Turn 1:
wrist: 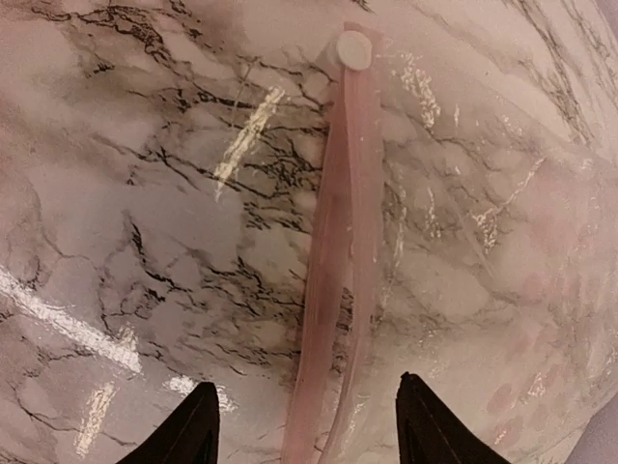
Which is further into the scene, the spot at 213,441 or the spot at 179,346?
The spot at 179,346
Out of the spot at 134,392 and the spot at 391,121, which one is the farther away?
The spot at 391,121
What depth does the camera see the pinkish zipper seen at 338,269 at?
13.3cm
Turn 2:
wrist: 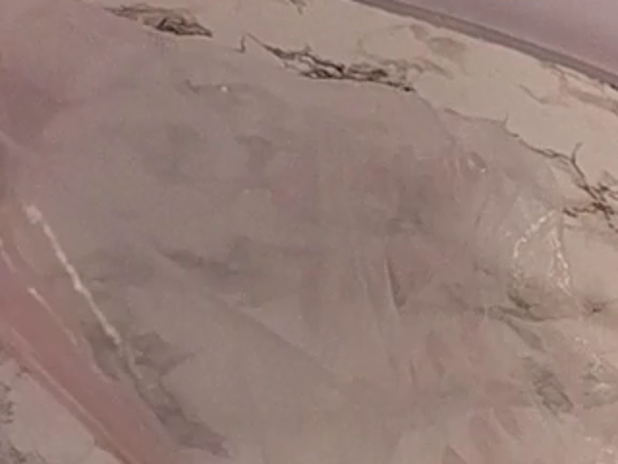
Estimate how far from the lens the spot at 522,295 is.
36.6cm
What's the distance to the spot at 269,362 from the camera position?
32.7cm
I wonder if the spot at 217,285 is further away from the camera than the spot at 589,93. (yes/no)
No
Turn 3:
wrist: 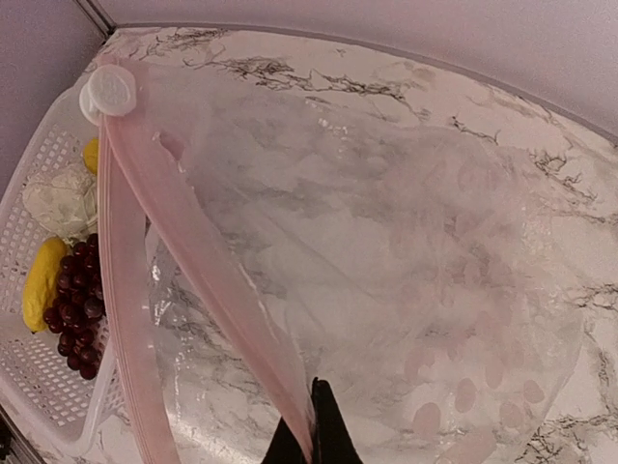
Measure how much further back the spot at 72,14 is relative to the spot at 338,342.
18.4cm
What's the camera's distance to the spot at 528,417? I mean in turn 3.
23.1cm
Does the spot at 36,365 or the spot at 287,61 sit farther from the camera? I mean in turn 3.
The spot at 287,61
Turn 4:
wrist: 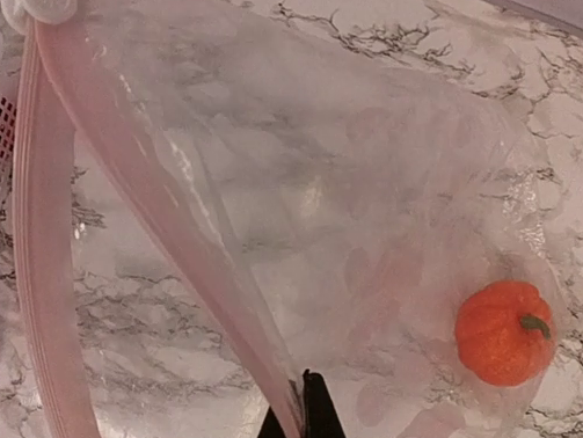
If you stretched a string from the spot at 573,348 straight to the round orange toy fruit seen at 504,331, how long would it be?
11.2cm
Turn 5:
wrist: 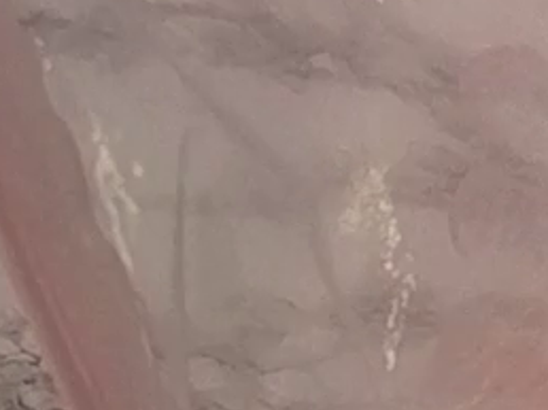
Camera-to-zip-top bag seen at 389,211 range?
31.3cm
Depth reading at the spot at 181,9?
33.8cm
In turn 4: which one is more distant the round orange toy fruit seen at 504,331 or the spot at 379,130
The spot at 379,130
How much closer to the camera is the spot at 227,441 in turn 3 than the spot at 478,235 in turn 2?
10.4cm
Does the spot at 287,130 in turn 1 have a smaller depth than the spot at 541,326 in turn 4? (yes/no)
Yes
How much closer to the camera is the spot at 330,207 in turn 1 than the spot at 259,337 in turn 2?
20.3cm
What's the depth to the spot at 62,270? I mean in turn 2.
35.0cm
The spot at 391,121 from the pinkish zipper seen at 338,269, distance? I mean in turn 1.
6.7cm
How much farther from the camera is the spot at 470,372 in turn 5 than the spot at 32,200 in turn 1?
20.4cm
